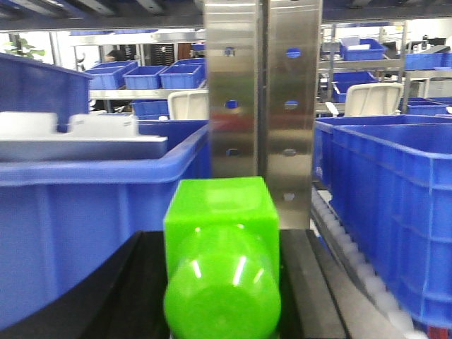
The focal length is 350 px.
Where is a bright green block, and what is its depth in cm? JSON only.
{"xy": [220, 234], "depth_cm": 8.7}
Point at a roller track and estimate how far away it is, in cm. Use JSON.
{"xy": [353, 255], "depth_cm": 48.2}
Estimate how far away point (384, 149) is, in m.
0.390
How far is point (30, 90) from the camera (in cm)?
75.4
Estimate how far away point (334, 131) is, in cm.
60.6
